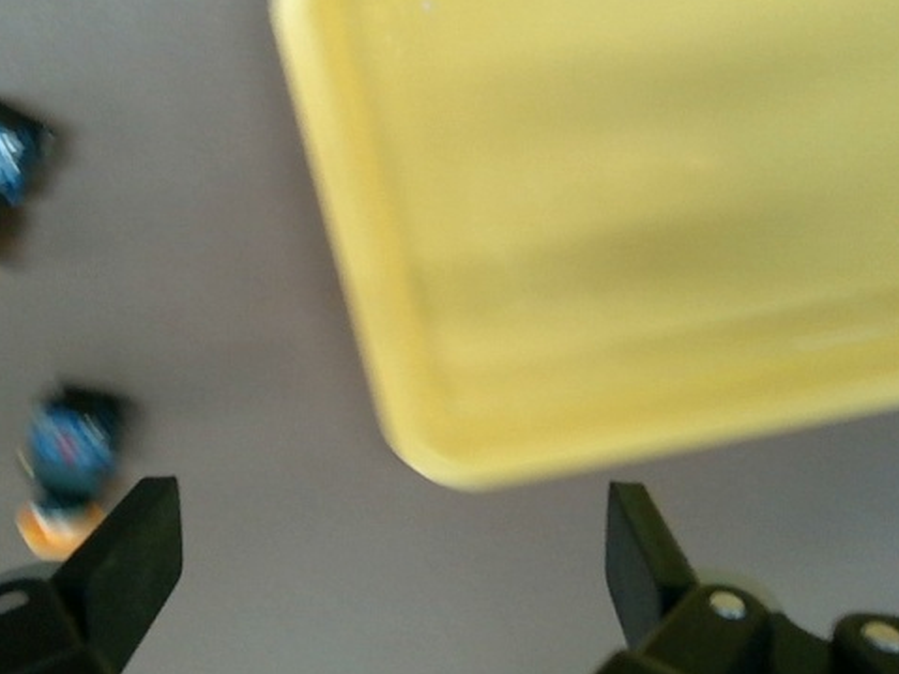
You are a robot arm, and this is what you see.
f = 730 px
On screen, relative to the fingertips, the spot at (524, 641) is lower.
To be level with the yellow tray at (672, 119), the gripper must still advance 17.4 centimetres.
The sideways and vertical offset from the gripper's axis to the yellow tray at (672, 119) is 11.3 centimetres to the right and 9.2 centimetres up.
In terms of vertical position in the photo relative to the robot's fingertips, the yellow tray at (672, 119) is further up.
